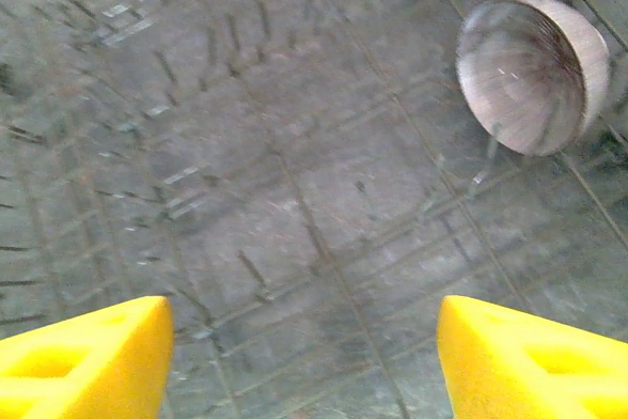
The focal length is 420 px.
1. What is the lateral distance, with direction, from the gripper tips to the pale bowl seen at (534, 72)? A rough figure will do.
Right: 18 cm.
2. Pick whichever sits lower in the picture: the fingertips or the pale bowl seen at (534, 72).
The fingertips.
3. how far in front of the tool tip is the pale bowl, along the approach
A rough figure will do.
25 cm.
